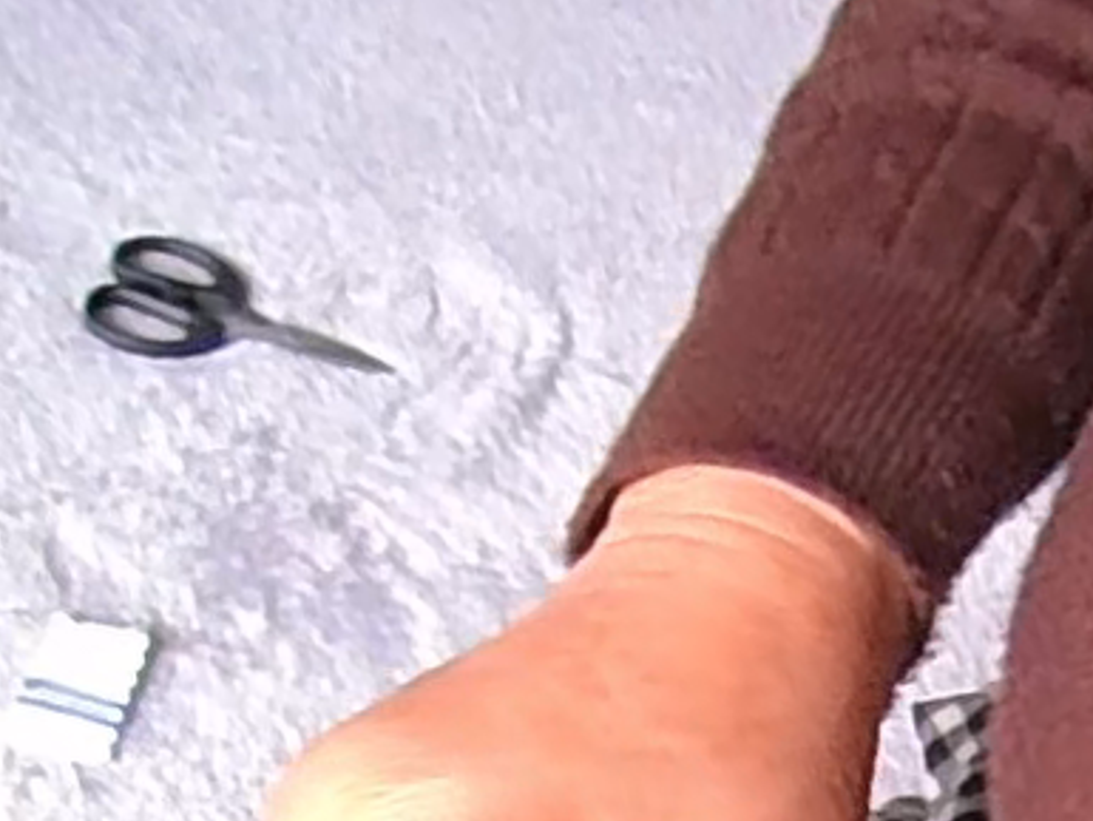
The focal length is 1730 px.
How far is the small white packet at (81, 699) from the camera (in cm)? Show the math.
Endpoints: (106, 623), (52, 763)
Physical size ≈ 4.7 cm
Apparent size = √((106 − 52)² + (763 − 623)²) = 150 px
Depth = focal length × physical size / apparent size = 1730 × 4.7 / 150 = 54.2 cm
